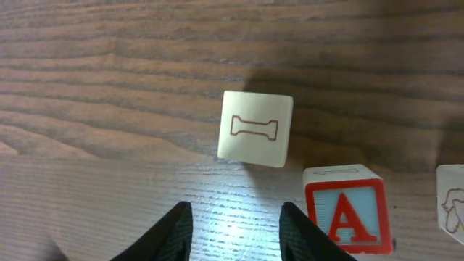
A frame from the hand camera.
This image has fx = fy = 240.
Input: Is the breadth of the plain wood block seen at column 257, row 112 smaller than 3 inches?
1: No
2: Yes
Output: 2
